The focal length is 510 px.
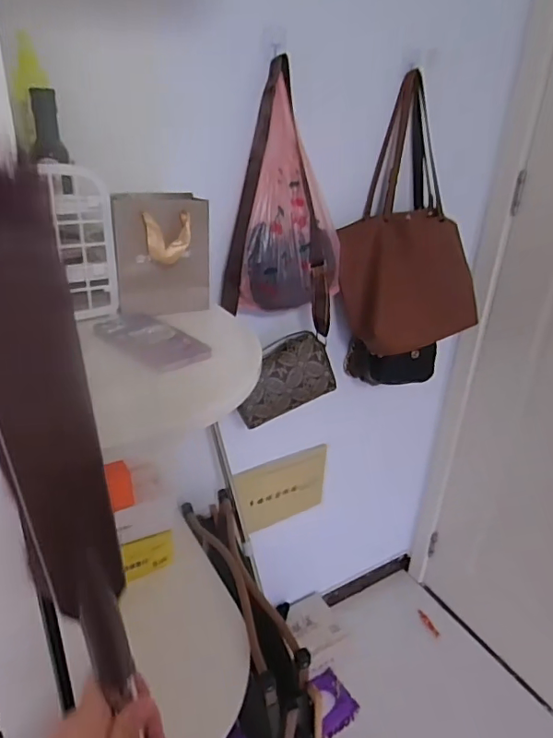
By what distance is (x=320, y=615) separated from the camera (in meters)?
1.658

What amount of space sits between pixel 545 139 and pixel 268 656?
1366 millimetres

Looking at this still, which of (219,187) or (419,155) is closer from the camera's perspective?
(219,187)

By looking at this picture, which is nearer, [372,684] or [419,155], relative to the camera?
[419,155]

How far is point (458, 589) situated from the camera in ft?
5.710

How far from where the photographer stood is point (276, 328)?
4.236ft

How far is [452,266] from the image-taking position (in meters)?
1.232

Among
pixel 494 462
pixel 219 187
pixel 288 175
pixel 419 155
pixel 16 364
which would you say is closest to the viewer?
pixel 16 364

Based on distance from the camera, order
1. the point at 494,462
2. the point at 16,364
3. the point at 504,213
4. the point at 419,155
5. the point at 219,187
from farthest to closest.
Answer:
the point at 494,462
the point at 504,213
the point at 419,155
the point at 219,187
the point at 16,364

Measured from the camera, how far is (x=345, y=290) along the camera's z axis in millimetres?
1197

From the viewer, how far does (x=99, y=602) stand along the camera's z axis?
12.87 inches

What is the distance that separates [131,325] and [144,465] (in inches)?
16.94

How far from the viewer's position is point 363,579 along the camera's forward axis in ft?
6.191

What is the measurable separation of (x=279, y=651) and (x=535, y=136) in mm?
1362

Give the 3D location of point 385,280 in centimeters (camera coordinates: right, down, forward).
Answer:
(25.0, -20.1, 116.9)

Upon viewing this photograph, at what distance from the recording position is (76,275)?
0.678 metres

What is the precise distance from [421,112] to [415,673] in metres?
1.741

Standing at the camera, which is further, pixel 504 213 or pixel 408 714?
pixel 408 714

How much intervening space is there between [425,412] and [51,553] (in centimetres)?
156.9

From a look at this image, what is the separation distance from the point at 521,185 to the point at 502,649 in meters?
1.407

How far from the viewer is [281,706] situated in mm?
875

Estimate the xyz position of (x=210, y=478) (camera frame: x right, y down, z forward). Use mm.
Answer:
(-161, 268, 1252)

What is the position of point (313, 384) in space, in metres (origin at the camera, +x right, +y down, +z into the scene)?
(0.081, 0.033, 1.108)
